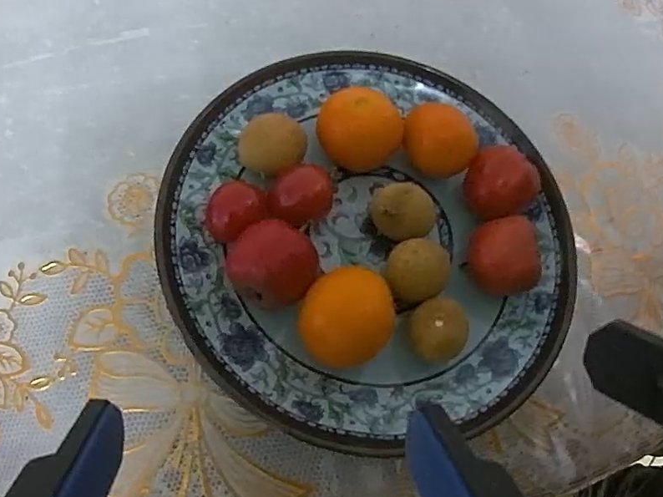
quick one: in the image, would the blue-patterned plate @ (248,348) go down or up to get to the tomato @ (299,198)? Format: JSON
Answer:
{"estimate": "up"}
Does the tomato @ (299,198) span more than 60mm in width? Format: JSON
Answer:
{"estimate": false}
